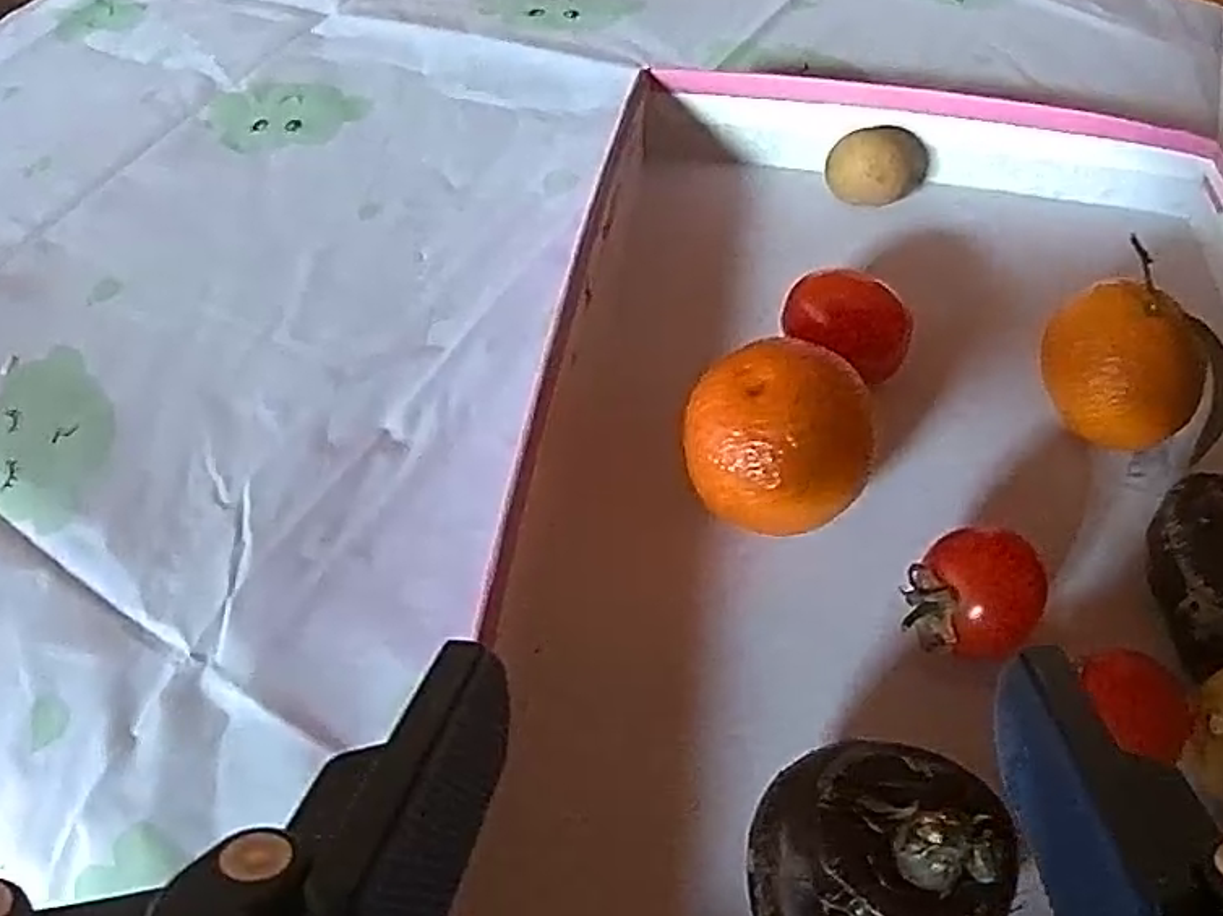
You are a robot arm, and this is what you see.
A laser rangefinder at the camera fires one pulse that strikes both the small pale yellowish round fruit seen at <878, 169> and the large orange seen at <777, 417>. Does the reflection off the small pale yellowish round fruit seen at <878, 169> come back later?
yes
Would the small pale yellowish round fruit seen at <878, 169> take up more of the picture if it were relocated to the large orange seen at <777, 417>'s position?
yes
